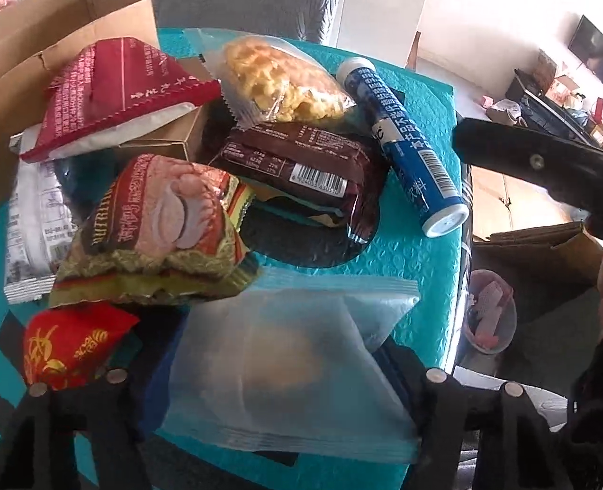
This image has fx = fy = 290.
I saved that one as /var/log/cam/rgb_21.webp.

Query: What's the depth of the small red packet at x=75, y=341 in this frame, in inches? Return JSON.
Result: {"result_in": 3.1}
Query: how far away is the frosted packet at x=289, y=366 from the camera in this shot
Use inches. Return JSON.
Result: {"result_in": 3.4}
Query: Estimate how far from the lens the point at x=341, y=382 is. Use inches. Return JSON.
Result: {"result_in": 3.2}
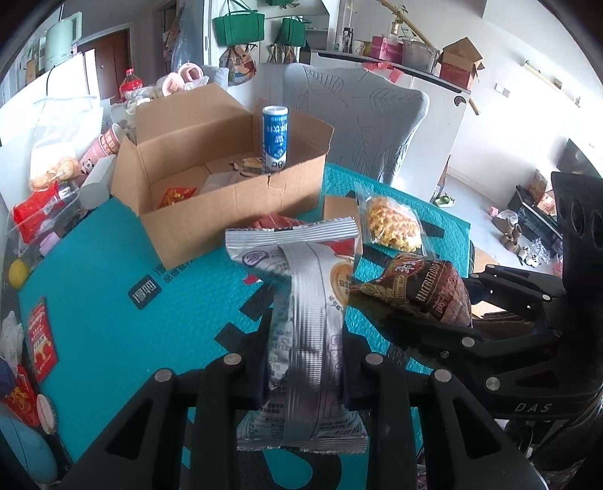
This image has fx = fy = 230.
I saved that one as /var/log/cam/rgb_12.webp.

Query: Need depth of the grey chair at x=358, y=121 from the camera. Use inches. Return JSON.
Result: {"result_in": 21.0}
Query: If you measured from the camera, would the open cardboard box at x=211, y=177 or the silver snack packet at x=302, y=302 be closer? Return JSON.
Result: {"result": "silver snack packet"}
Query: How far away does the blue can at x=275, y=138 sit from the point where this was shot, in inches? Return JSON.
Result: {"result_in": 9.4}
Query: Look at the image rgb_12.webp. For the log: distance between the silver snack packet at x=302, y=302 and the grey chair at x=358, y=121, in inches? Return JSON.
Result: {"result_in": 23.9}
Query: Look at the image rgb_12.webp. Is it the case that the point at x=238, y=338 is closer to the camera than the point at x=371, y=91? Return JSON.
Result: {"result": true}
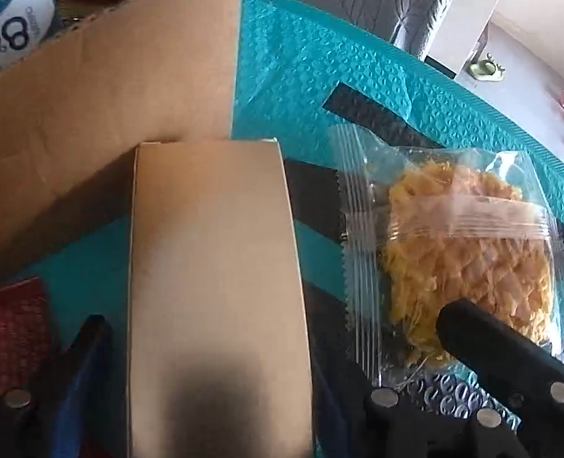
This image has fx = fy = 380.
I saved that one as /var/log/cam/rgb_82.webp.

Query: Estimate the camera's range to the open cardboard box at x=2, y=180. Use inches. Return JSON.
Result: {"result_in": 2.9}
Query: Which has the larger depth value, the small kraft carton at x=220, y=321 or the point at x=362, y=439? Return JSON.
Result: {"result": "small kraft carton at x=220, y=321"}
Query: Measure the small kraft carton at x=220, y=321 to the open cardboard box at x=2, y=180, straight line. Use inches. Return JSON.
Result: {"result_in": 2.6}
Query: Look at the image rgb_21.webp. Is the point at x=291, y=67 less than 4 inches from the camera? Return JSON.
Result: {"result": false}
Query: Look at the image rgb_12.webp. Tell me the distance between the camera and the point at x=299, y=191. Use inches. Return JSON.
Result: {"result_in": 11.5}
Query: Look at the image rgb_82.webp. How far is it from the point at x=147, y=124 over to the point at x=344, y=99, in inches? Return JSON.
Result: {"result_in": 4.5}
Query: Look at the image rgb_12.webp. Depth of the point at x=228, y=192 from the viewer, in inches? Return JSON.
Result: {"result_in": 8.8}
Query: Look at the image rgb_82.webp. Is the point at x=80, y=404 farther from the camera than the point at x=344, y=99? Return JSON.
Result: {"result": false}
